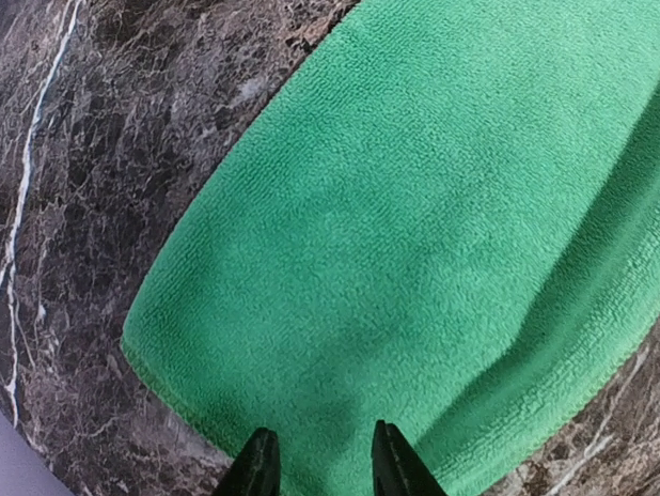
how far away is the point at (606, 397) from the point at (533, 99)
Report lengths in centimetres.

The distance is about 10.7 centimetres.

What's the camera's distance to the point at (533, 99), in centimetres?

Estimated at 8.9 centimetres.

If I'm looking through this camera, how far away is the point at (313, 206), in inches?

That's 4.2 inches.

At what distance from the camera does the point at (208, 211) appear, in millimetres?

Close to 113 millimetres.

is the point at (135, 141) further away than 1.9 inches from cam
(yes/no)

yes

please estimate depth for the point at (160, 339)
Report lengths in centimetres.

12.2 centimetres.

